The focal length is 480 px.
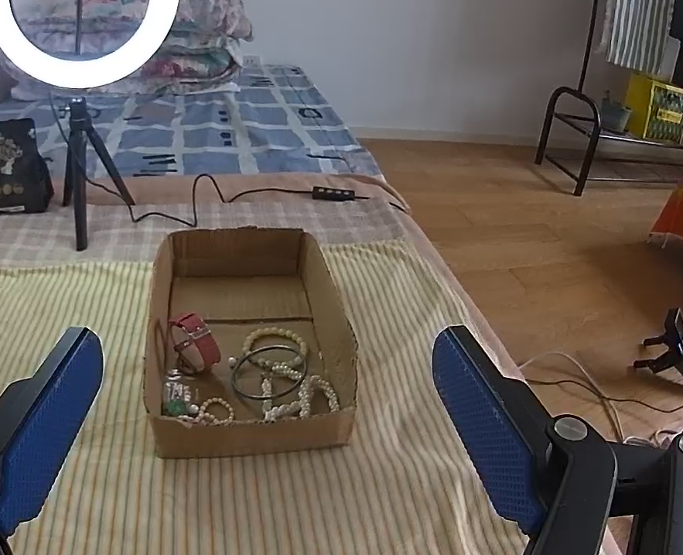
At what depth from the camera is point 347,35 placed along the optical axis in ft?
5.58

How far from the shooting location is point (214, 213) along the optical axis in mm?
685

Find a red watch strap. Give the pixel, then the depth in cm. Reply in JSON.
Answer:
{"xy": [194, 342], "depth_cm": 39.7}

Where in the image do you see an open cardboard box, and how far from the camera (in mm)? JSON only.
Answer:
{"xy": [175, 443], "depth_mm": 342}

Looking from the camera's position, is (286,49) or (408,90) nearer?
(286,49)

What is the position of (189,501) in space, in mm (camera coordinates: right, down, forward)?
(-109, 179, 331)

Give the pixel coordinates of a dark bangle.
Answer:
(270, 373)

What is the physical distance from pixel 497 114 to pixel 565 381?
4.919 feet

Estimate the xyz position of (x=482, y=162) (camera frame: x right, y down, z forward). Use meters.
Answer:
(0.608, -0.467, 1.925)

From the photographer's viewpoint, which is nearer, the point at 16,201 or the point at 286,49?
the point at 16,201

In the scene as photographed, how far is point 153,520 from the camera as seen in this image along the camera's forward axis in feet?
1.02

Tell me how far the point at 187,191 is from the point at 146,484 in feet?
1.67

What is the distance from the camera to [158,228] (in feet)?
2.07

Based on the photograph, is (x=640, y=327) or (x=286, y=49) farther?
(x=286, y=49)

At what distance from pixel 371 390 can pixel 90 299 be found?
32.4cm

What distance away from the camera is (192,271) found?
541 millimetres

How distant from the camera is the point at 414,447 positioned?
0.41 metres

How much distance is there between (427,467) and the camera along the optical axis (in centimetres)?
38.2

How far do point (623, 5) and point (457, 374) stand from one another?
2.07m

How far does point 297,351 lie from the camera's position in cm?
46.5
